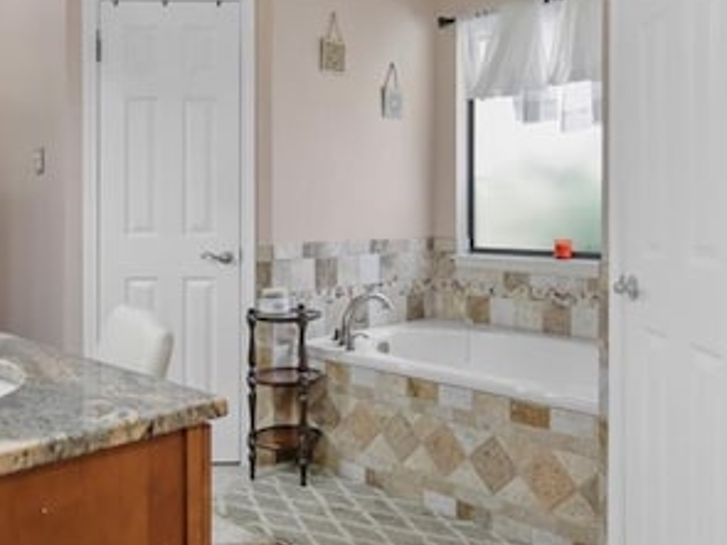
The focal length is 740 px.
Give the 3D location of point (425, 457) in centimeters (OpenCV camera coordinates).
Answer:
(23, 67, 280)

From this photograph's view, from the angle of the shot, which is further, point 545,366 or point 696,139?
point 545,366

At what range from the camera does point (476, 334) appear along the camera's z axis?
3.74 metres

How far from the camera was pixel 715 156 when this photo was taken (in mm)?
1509

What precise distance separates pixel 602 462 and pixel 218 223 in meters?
1.85

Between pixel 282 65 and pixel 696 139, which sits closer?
pixel 696 139

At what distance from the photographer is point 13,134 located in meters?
3.51

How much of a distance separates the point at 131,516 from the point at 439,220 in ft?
10.7

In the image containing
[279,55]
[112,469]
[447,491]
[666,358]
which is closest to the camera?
[112,469]

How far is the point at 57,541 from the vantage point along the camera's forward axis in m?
0.91

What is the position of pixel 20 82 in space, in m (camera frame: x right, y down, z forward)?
(-1.62, -0.90, 3.43)

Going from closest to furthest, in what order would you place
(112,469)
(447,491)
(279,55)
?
1. (112,469)
2. (447,491)
3. (279,55)

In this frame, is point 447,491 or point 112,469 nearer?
point 112,469

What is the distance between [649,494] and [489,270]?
6.74 feet

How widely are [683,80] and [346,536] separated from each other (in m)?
1.80

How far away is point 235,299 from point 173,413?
227 centimetres

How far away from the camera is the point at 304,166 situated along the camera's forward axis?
134 inches

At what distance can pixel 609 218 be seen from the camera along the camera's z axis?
6.72ft

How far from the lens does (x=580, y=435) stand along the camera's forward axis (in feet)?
7.67

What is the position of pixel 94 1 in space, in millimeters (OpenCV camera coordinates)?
(-1167, -1181, 3125)

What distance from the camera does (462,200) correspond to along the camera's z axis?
4.05m

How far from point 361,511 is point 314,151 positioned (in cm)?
159

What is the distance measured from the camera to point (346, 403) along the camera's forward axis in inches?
122
